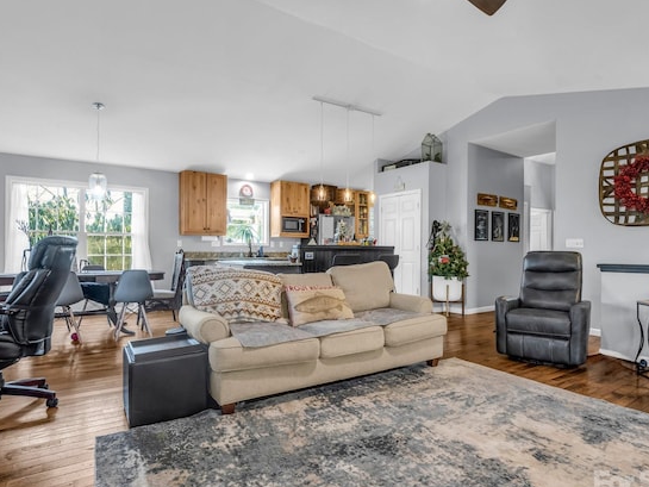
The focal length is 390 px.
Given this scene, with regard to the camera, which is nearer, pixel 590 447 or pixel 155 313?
pixel 590 447

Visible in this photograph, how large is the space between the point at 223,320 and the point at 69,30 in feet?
9.77

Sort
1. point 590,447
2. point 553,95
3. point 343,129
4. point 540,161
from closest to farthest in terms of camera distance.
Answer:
point 590,447 < point 553,95 < point 343,129 < point 540,161

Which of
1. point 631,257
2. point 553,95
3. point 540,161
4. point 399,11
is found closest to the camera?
point 399,11

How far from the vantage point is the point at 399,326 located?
310 centimetres

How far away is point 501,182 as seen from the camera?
6.91 meters

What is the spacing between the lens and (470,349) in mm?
4062

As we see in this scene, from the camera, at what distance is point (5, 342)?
2446 millimetres

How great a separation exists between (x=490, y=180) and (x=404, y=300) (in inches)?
160

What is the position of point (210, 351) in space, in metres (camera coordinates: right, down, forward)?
(-0.72, 0.68, 2.44)

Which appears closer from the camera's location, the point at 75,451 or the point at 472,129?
the point at 75,451

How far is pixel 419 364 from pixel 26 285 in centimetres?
307

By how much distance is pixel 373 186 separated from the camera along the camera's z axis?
26.7 ft

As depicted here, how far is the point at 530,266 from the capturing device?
4078 mm

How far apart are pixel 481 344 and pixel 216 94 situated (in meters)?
4.27

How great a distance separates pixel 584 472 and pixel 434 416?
0.82 m

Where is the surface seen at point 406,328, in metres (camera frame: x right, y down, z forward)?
(0.68, 0.70, 3.13)

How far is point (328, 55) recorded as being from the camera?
4.46 metres

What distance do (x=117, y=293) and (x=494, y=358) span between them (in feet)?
13.6

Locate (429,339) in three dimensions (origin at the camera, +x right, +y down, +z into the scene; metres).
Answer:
(0.92, 0.85, 3.34)

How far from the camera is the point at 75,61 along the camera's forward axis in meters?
3.85

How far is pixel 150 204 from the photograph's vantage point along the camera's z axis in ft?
21.7
